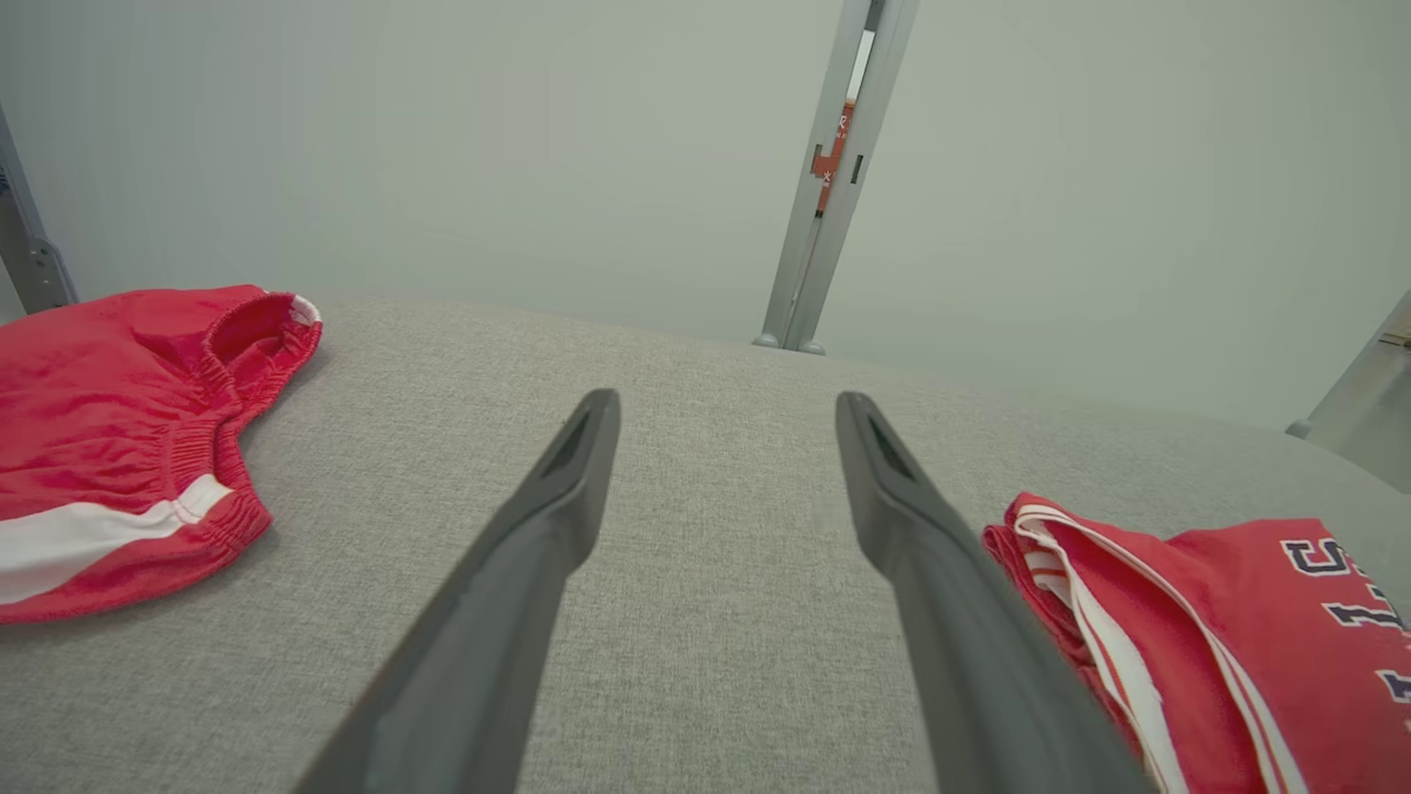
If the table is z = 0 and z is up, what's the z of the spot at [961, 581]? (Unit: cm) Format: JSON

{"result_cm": 14.2}

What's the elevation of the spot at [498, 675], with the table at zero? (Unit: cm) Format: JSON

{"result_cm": 13.0}

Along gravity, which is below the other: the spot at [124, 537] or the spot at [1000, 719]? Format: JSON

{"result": "spot at [124, 537]"}

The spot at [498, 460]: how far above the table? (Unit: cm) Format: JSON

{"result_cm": 0.0}

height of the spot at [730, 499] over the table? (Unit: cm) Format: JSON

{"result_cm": 0.0}

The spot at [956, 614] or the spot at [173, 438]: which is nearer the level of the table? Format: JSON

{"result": "spot at [173, 438]"}

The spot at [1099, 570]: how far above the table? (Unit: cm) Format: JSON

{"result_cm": 2.8}

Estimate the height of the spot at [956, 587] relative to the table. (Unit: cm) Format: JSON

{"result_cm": 14.2}

